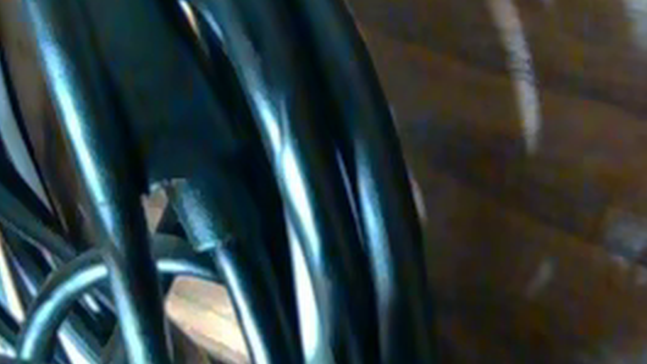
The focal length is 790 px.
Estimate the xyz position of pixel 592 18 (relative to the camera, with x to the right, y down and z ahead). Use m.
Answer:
(0.022, -0.014, 0.065)

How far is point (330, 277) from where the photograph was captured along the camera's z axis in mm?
70

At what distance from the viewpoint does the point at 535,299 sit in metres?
0.081

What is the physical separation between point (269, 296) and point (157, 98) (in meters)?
0.022

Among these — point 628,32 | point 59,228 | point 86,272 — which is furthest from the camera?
point 59,228

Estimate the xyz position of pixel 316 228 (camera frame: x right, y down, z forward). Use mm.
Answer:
(-1, 4, 69)

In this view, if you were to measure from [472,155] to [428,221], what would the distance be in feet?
0.036

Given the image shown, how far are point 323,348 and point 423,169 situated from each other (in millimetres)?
23

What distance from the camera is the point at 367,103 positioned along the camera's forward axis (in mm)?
68

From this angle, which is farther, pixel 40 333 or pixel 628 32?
pixel 40 333

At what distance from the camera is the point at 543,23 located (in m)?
0.068

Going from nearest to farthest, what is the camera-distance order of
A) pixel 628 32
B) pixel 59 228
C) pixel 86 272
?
pixel 628 32 < pixel 86 272 < pixel 59 228

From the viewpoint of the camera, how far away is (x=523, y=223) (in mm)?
78

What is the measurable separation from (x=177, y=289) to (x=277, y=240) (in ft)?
0.171

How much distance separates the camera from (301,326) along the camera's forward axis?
0.244 ft

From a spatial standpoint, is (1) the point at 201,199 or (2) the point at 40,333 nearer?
(1) the point at 201,199

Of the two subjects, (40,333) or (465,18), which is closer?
(465,18)

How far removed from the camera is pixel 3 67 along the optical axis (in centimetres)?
12.0

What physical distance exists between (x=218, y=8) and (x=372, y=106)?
0.015 metres

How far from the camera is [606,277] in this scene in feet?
0.242

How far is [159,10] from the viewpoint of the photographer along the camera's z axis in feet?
0.256

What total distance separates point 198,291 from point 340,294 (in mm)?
55

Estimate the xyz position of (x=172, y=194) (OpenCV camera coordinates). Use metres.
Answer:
(-0.015, 0.001, 0.077)
